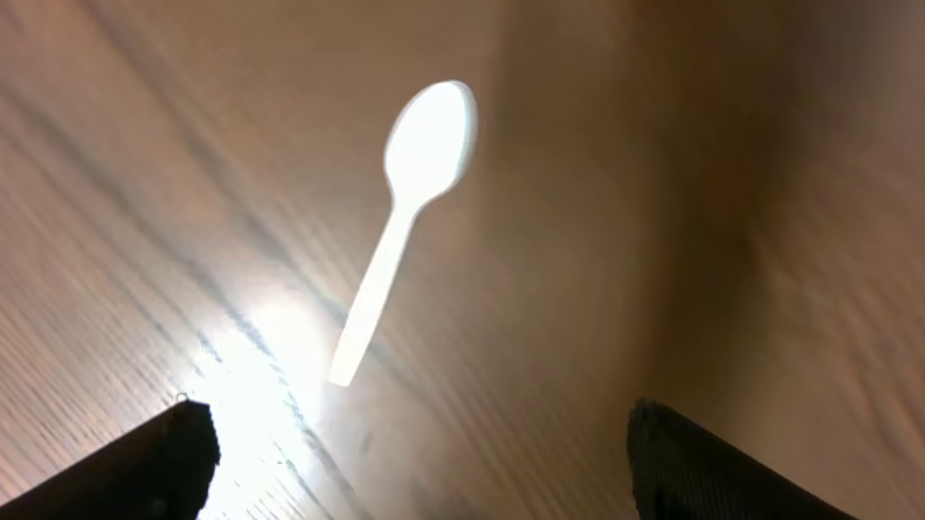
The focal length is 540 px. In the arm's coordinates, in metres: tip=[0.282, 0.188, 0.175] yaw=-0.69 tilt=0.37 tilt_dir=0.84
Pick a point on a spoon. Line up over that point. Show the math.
Spoon: pixel (431, 136)
Spot straight below the gripper: (407, 274)
Gap right in the picture ≈ 0.012 m
Gap up in the picture ≈ 0.072 m
Picture right, in the arm's axes = (cos(yaw), sin(yaw)) = (cos(-0.69), sin(-0.69)) = (0.771, -0.637)
Picture up, in the arm's axes = (-sin(yaw), cos(yaw)) = (0.637, 0.771)
Move = gap right * picture right + gap up * picture up = 0.012 * (0.771, -0.637) + 0.072 * (0.637, 0.771) = (0.055, 0.048) m
Goal = tip + move = (0.282, 0.188) + (0.055, 0.048) = (0.337, 0.236) m
Distance to move = sqrt(0.055^2 + 0.048^2) = 0.073 m
Lined up before moving (within 0.02 m)? 0.073 >= 0.02, so no
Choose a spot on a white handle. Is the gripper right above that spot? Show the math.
White handle: pixel (365, 314)
Spot straight below the gripper: (407, 274)
Gap right in the picture ≈ -0.022 m
Gap up in the picture ≈ -0.022 m
Picture right, in the arm's axes = (cos(yaw), sin(yaw)) = (cos(-0.69), sin(-0.69)) = (0.771, -0.637)
Picture up, in the arm's axes = (-sin(yaw), cos(yaw)) = (0.637, 0.771)
Move = gap right * picture right + gap up * picture up = -0.022 * (0.771, -0.637) + (-0.022) * (0.637, 0.771) = (-0.031, -0.003) m
Goal = tip + move = (0.282, 0.188) + (-0.031, -0.003) = (0.251, 0.185) m
Distance to move = sqrt((-0.031)^2 + (-0.003)^2) = 0.031 m
Lined up (within 0.02 m)? 0.031 >= 0.02, so no
